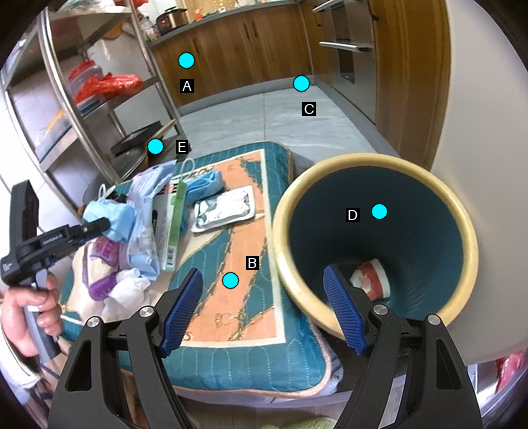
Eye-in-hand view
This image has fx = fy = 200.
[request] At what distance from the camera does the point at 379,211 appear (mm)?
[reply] approximately 306 mm
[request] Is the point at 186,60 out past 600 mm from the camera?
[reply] yes
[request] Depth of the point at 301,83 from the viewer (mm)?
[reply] approximately 1349 mm
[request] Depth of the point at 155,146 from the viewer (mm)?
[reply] approximately 849 mm
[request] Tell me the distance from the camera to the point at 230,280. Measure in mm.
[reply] approximately 221 mm
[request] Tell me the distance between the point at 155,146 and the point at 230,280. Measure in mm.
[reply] approximately 905 mm
